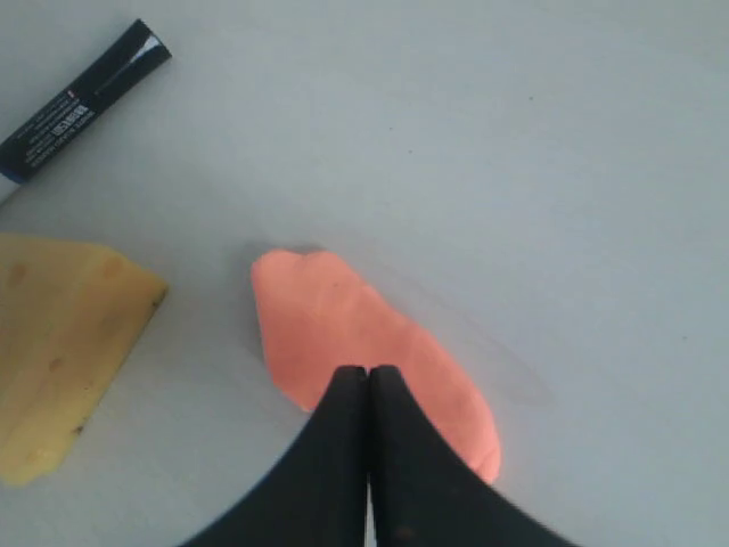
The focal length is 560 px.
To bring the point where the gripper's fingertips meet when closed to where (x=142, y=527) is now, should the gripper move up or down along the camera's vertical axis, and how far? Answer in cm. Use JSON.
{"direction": "down", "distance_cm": 4.7}

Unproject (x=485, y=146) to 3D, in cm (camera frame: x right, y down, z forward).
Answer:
(4.1, -3.4, 18.4)

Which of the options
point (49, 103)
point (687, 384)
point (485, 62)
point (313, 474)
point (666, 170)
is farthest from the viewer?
point (49, 103)

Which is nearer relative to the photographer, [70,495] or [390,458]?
[390,458]

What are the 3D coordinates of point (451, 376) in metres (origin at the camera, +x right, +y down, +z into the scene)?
(0.024, 0.034, 0.150)

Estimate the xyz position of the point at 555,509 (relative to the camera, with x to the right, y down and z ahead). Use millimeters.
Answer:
(48, 65, 142)

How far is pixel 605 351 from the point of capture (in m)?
0.153

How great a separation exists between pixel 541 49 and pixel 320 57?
0.264ft

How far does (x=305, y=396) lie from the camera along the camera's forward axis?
0.515 ft

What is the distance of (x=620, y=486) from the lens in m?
0.141

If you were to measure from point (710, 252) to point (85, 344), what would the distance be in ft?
0.592

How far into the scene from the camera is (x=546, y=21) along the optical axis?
196mm

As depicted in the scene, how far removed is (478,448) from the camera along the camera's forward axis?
143 millimetres

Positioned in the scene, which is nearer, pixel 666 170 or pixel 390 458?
pixel 390 458

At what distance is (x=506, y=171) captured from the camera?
17.9cm

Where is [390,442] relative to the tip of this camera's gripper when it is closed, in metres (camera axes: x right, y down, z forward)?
(0.003, -0.005, -0.035)

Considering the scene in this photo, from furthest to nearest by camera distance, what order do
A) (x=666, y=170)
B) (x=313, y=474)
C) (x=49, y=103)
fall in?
(x=49, y=103)
(x=666, y=170)
(x=313, y=474)

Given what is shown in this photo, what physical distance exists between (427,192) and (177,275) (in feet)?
0.298

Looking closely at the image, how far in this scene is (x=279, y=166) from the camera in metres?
0.202

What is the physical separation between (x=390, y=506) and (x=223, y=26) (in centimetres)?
21.6

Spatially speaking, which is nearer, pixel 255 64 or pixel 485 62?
pixel 485 62

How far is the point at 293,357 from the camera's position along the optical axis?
6.31 inches

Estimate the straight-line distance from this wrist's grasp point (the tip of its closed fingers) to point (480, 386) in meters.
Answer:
0.049

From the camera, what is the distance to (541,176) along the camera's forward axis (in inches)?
6.91

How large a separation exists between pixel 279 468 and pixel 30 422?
0.391 feet

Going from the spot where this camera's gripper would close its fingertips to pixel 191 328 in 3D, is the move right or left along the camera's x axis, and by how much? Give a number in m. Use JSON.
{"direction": "left", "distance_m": 0.058}

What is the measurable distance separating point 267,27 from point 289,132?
5.3cm
